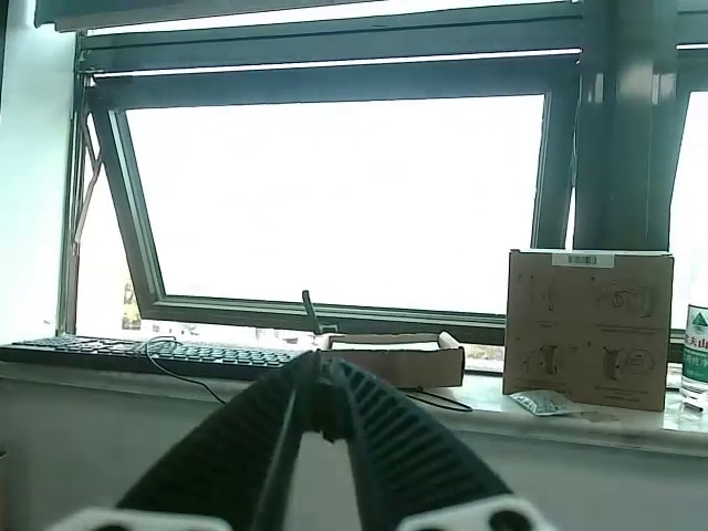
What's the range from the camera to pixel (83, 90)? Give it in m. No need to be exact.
0.83
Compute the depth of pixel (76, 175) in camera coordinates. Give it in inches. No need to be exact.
33
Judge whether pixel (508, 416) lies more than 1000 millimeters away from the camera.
No
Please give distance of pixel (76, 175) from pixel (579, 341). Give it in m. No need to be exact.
0.82
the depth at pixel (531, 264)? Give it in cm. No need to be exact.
61
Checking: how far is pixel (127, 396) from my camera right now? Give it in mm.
677
